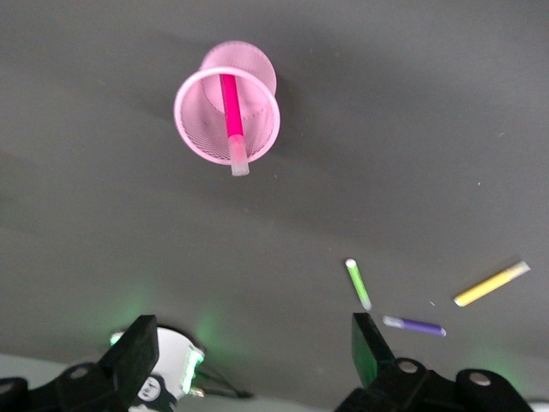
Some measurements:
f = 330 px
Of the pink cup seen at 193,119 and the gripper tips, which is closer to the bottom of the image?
the gripper tips
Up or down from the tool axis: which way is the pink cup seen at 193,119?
up
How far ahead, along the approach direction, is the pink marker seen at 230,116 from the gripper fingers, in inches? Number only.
5.7
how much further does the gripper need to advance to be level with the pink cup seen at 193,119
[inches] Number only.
6.3
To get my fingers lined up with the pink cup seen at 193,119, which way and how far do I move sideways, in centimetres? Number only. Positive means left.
+6.9
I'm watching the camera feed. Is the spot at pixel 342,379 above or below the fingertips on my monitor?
below
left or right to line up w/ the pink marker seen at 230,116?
left
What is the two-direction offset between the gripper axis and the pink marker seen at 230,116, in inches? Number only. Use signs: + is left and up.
(+1.3, +5.3)
